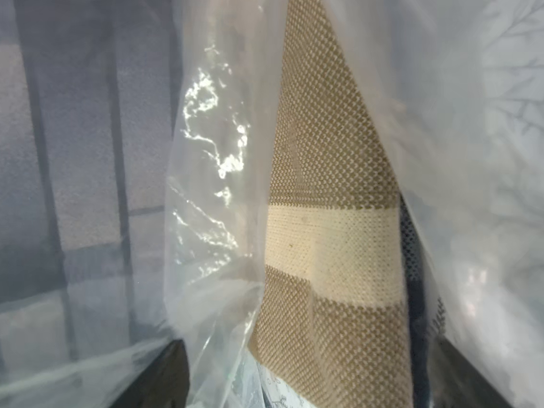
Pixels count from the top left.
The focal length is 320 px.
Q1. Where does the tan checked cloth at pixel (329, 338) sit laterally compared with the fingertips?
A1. From here, 9 mm right.

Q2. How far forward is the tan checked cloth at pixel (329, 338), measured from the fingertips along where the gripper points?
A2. The tan checked cloth at pixel (329, 338): 17 mm.

